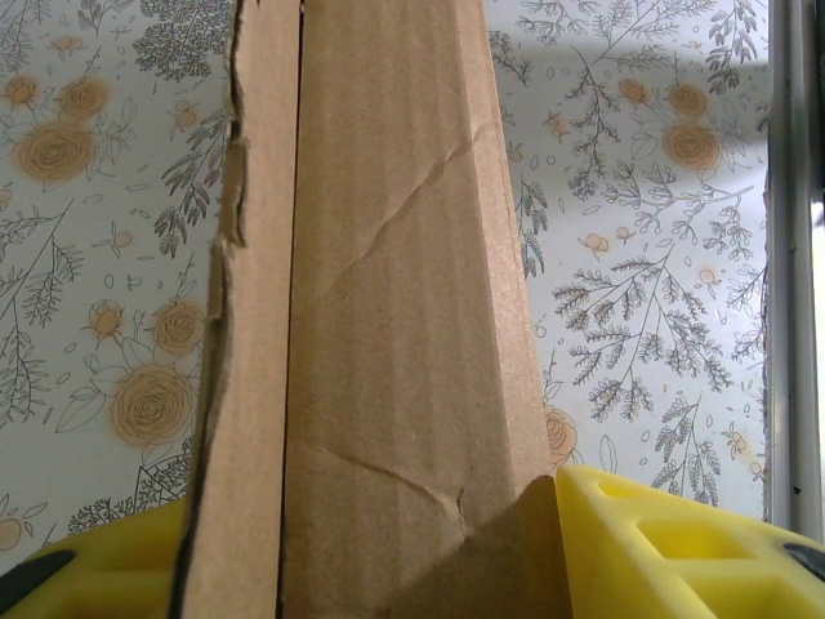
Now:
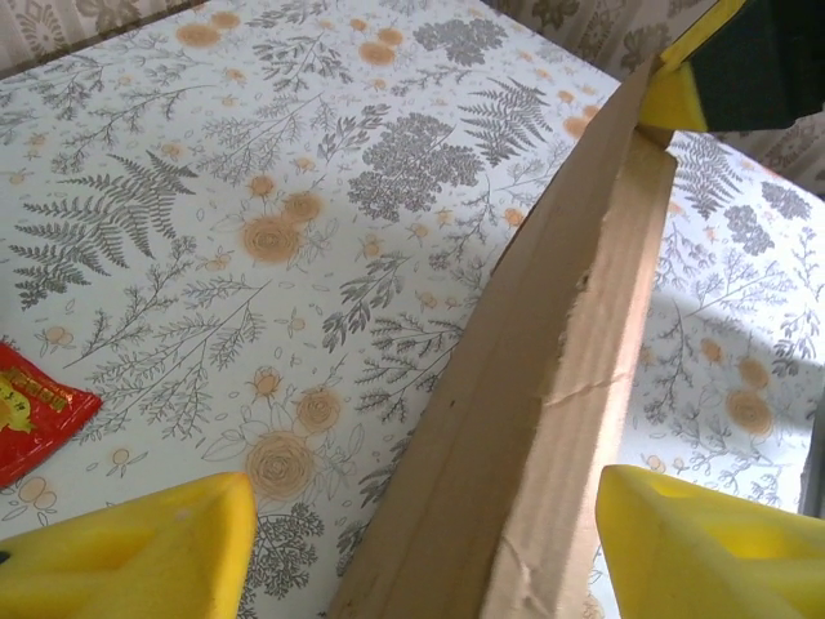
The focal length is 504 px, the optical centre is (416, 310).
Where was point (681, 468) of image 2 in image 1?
[626, 237]
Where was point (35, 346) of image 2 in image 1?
out of view
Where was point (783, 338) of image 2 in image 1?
[715, 48]
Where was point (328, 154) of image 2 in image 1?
[94, 20]
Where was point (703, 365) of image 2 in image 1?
[626, 112]
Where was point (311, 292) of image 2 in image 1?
[127, 196]
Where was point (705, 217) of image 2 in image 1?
out of view
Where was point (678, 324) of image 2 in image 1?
[587, 74]
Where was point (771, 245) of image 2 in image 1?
out of view
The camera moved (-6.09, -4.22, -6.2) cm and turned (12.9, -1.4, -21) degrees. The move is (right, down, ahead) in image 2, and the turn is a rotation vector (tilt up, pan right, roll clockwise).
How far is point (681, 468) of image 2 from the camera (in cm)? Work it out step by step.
Match in image 1: (626, 237)
Lens distortion: small
With the camera's turn undone = (626, 237) rotated by (-12.9, 1.4, 21) degrees = (634, 432)
Disparity in x = 634 - 681 = -47 px
Pixels from centre = 634 - 416 = 218 px
Depth = (focal length × move right - pixels from centre × move ahead) / disparity = (504 × (-6.09) - 218 × (-6.2)) / (-47) = (-3069.36 - (-1351.6)) / (-47) = -1717.76 / (-47) = 36.5 cm
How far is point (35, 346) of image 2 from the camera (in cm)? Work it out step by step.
Match in image 1: out of view, so can't triangulate
Depth by eye ≈ 30.7 cm
